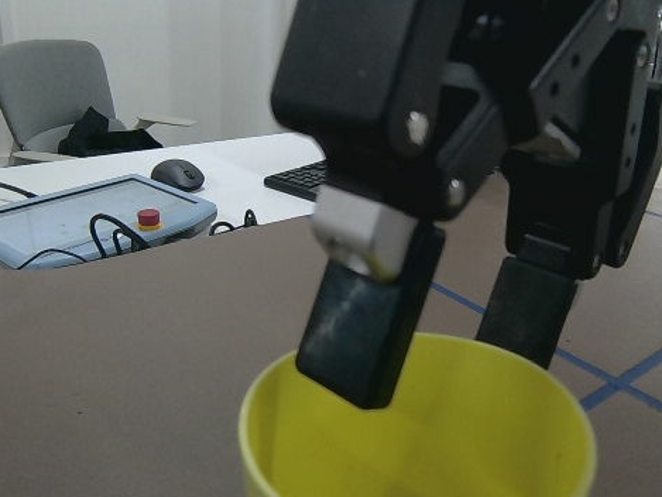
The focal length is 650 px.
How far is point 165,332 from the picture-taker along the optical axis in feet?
1.694

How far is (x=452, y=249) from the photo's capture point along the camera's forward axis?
69.6 cm

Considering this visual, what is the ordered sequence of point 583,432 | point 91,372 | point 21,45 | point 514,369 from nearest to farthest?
1. point 583,432
2. point 514,369
3. point 91,372
4. point 21,45

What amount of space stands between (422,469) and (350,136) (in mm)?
103

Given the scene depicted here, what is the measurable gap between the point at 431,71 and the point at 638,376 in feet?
1.520

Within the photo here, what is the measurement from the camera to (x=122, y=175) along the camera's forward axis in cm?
108.6

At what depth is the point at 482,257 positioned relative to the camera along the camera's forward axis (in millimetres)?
680

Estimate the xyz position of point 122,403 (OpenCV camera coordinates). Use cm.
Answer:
(-13.6, 10.1, 43.6)

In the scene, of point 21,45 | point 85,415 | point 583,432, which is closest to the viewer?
point 583,432

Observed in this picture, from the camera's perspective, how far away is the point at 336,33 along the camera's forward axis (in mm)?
101

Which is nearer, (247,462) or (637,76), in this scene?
(247,462)

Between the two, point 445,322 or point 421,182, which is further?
point 445,322

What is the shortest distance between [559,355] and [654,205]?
45.7 centimetres

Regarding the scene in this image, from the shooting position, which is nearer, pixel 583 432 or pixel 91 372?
pixel 583 432

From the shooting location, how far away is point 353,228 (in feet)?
0.369

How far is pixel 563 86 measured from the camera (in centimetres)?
13.1

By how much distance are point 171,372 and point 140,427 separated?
6.0cm

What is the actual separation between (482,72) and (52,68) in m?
1.992

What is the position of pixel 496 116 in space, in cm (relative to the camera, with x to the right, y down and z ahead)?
(3.1, -2.5, 12.2)

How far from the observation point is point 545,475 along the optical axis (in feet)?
0.485

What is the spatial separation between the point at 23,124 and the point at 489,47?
1893 millimetres

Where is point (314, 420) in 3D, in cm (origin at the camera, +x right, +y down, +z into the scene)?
(-0.4, 4.1, 16.0)

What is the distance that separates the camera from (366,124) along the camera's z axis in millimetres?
96
